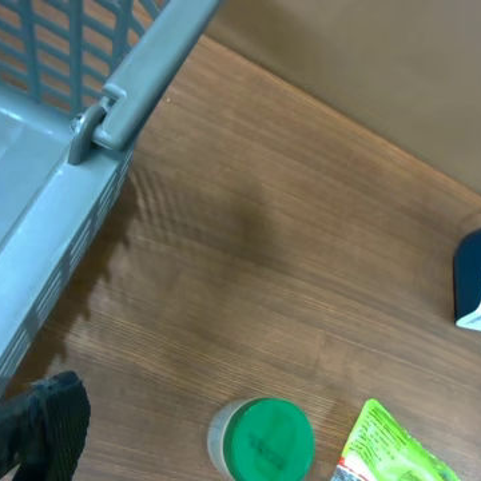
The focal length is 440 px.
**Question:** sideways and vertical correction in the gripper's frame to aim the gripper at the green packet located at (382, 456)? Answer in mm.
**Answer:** 74 to the right; 294 down

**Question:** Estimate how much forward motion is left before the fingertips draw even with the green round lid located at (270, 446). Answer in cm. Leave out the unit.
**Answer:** 14.9

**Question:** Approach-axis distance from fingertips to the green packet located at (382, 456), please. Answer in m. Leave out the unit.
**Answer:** 0.210

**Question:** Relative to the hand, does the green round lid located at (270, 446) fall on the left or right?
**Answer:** left

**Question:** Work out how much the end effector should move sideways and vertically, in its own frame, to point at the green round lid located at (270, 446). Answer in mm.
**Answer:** 25 to the left; 204 down

